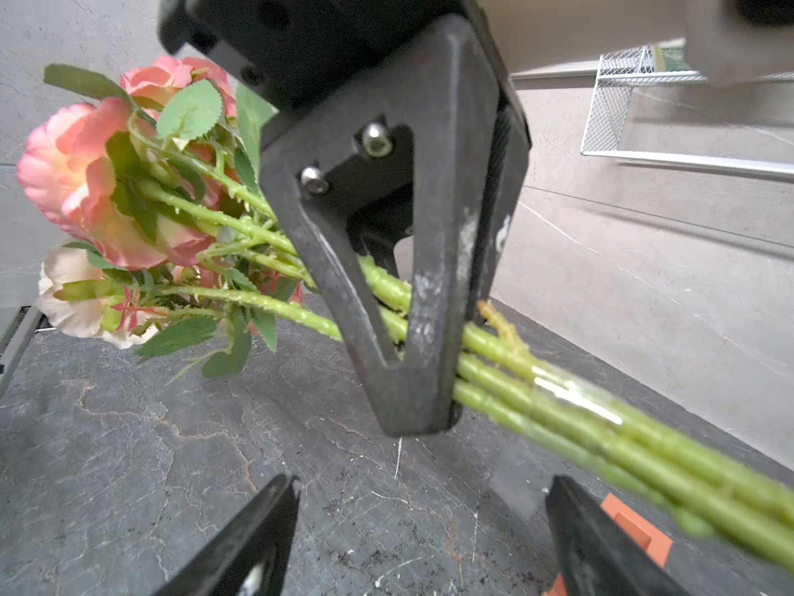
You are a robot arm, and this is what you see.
Before grasping the bouquet, what lateral and vertical alignment move is needed?
left 136 mm, then up 22 mm
With 40 mm more along my pointing direction, would I still be short of the bouquet?
yes
